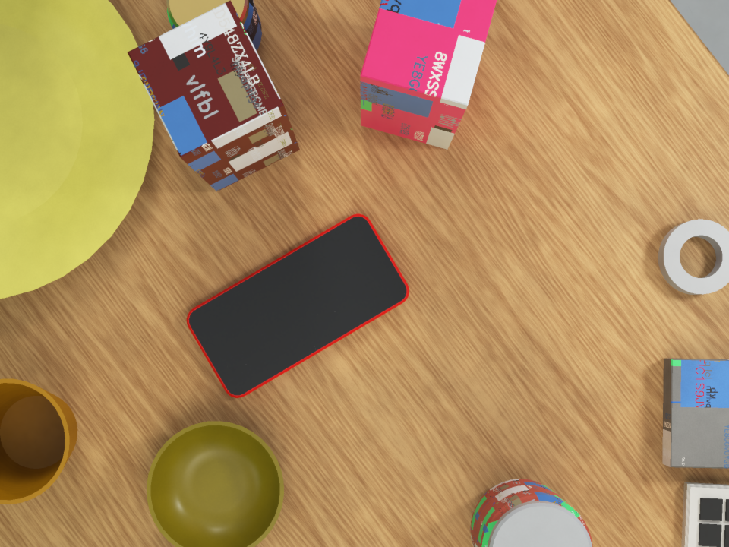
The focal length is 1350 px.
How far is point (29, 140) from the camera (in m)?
1.022
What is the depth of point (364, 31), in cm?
103.0
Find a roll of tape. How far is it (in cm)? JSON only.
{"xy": [674, 265], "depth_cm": 100.3}
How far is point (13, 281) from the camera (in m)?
1.004
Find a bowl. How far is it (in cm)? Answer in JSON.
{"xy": [215, 487], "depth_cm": 101.2}
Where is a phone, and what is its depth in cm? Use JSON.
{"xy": [298, 305], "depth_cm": 101.3}
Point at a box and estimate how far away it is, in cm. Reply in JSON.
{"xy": [216, 97], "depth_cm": 82.1}
